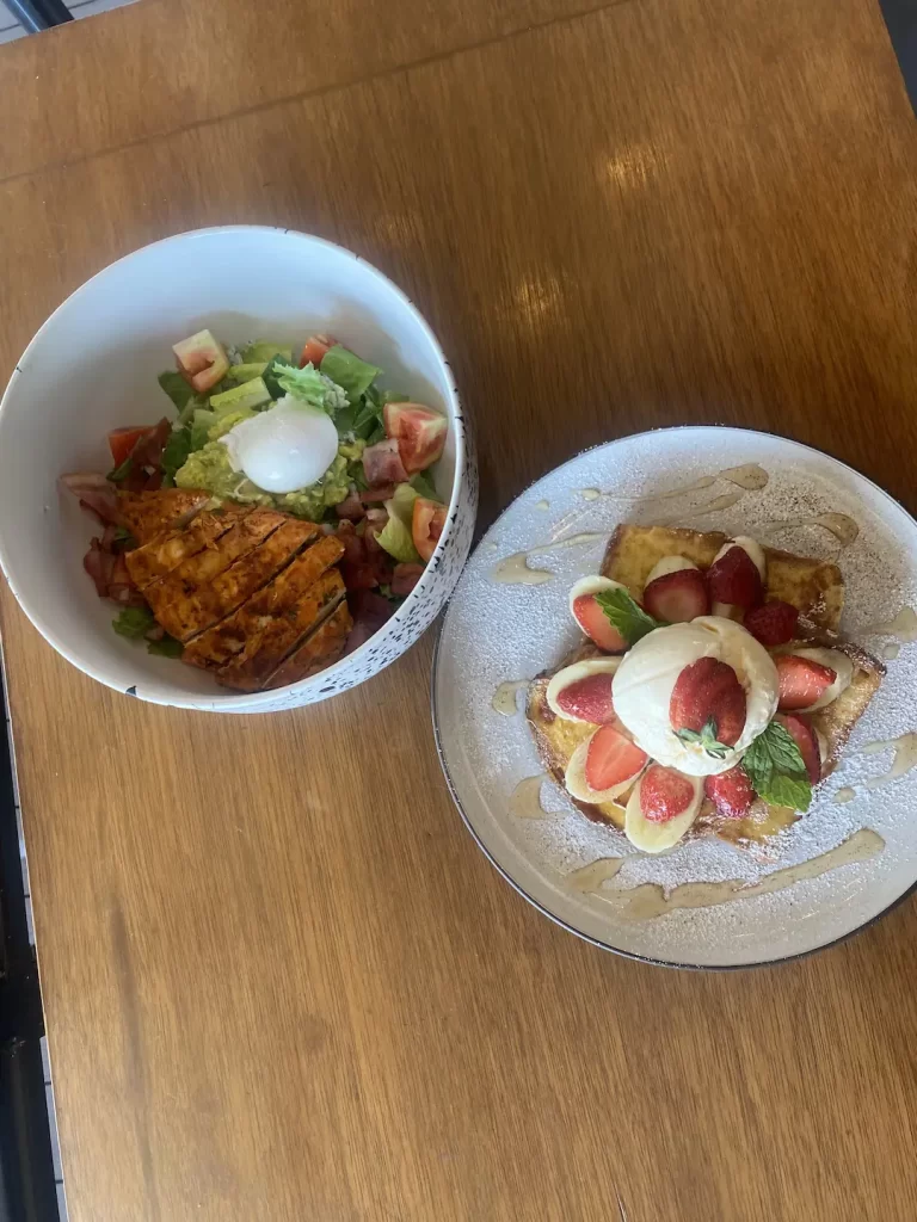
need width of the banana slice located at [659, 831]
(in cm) About 3.6 cm
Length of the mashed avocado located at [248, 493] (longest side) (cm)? About 9.0 cm
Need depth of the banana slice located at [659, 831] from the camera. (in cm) About 61.5 cm
